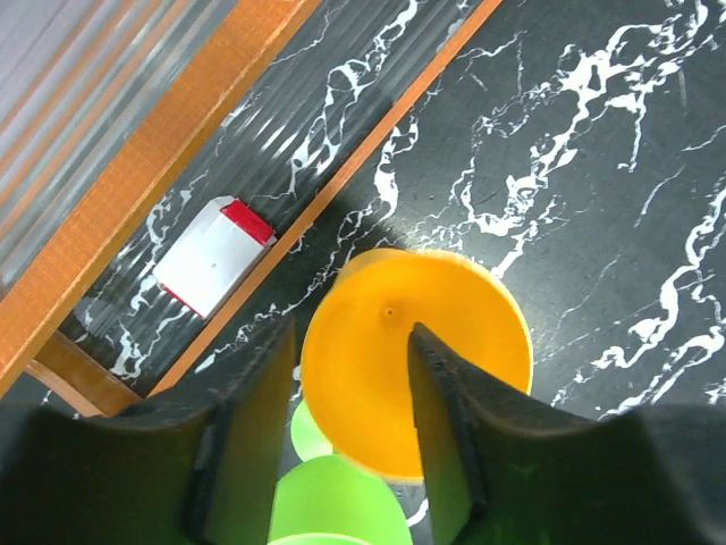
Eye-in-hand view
pixel (668,184) observed depth (cm): 30.9
pixel (608,271) observed depth (cm): 31.7
pixel (42,111) observed depth (cm): 28.6
pixel (700,53) observed depth (cm): 29.8
pixel (283,472) observed depth (cm): 33.8
pixel (149,237) observed depth (cm): 31.6
camera-to-pixel (498,323) distance (cm): 15.6
spatial distance pixel (700,53) to pixel (283,472) (cm): 41.9
